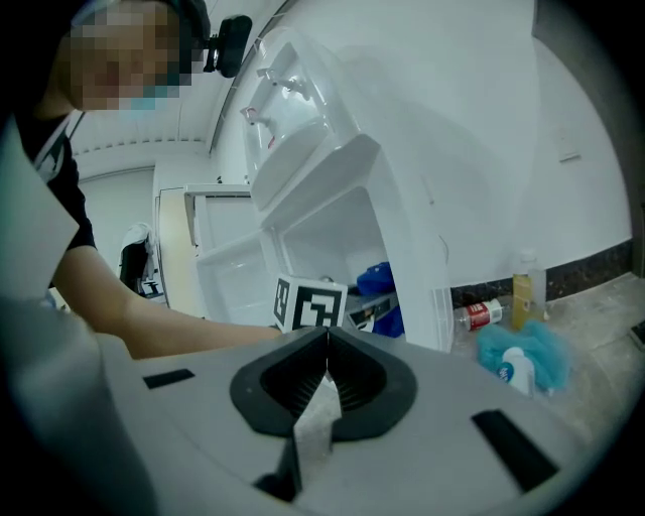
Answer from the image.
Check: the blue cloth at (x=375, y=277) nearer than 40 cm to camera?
Yep
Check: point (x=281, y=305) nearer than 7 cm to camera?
Nope
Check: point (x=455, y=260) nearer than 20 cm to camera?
Nope
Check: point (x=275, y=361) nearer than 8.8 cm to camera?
Yep
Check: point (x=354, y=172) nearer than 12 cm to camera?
Nope
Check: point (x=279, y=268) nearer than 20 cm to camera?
Nope
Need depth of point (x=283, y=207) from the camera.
25.4 cm
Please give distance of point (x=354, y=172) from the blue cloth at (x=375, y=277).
15.8 cm
